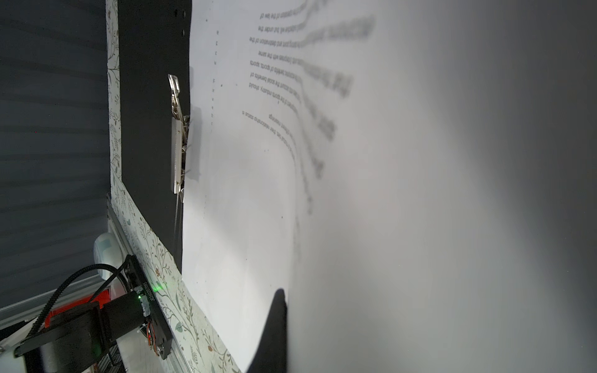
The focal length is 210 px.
depth to the point at (98, 155) (centimetres):
50
range the point at (98, 155) to the point at (73, 210) (centimetres):
15
far object the point at (47, 256) vs the point at (126, 144):
point at (47, 256)
depth reading for the point at (90, 132) (centimetres):
47
